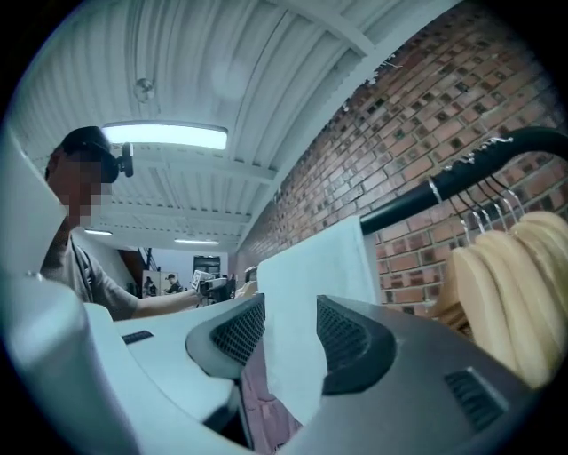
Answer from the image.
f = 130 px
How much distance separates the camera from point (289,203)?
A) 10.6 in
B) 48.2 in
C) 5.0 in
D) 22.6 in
B
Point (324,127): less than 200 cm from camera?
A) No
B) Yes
B
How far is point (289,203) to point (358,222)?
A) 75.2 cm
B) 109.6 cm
B
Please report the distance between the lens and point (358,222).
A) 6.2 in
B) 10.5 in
A
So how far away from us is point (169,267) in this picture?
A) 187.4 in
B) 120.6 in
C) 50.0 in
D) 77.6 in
A
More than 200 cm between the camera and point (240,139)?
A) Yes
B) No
B
